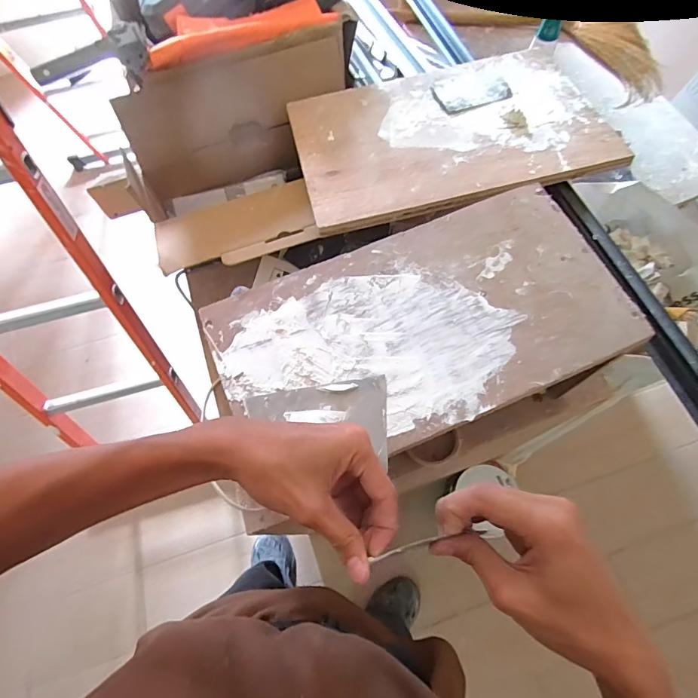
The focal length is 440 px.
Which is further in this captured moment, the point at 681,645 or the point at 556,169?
the point at 681,645

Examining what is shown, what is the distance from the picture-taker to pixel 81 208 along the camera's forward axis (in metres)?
1.792

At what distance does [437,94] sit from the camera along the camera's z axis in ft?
2.388

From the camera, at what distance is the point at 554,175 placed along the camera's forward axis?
627mm

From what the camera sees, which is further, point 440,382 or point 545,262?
point 545,262

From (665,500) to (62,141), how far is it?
2589mm

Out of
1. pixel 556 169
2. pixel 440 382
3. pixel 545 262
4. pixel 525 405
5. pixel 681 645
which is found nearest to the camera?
pixel 440 382

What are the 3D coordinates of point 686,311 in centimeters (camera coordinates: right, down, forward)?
(57.7, -6.4, 75.5)

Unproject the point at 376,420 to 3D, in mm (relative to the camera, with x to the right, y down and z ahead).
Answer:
(28, 72, 449)

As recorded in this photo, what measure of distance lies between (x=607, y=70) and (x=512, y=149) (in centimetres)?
84.7

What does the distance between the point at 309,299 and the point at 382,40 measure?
0.706 m

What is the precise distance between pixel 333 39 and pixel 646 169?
0.837 metres

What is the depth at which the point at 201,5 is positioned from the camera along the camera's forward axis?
70.4 cm

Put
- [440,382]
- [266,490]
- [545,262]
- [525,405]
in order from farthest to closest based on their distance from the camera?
[525,405] → [545,262] → [440,382] → [266,490]

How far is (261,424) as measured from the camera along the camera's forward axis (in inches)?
11.85

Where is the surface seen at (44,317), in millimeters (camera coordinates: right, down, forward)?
(-611, -63, 887)

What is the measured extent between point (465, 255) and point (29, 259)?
1836 millimetres

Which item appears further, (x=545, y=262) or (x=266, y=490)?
(x=545, y=262)

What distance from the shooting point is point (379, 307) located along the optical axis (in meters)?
0.501

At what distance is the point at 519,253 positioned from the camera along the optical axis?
52.4cm

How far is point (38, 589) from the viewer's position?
123.5cm

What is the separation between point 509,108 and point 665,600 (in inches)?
66.32

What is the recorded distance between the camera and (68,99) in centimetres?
154.2
